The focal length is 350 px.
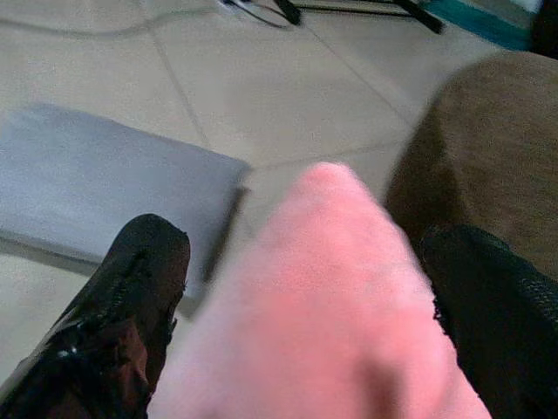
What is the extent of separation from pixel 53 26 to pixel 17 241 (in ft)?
2.507

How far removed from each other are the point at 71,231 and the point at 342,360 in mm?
430

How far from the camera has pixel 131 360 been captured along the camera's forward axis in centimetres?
6.2

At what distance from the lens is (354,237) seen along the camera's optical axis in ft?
0.792

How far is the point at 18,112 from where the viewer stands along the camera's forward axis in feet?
1.870

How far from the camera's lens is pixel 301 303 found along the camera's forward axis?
0.740 feet

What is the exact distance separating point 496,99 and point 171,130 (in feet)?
2.184

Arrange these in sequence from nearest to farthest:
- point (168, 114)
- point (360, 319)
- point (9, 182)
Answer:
1. point (360, 319)
2. point (9, 182)
3. point (168, 114)

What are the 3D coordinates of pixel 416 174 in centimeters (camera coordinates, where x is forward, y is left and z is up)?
(33.4, -12.6, 3.0)

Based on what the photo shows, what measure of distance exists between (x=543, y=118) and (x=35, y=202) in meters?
0.574

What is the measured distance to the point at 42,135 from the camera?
53.5 centimetres

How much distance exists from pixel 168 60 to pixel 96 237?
26.51 inches

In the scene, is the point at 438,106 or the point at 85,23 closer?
the point at 438,106

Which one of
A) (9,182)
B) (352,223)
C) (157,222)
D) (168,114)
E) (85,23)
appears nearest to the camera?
(157,222)

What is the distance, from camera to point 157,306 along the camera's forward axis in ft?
0.239

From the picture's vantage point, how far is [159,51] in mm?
999

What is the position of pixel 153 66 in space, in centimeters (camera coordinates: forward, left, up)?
(94.5, 34.4, 37.2)

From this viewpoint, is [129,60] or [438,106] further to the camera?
[129,60]

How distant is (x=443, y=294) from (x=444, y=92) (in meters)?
0.323

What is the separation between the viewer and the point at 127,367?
6.2 cm

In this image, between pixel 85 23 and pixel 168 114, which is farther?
pixel 85 23

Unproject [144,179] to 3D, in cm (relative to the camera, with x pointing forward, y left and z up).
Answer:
(52.6, 20.4, 4.0)

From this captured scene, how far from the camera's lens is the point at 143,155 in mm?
554
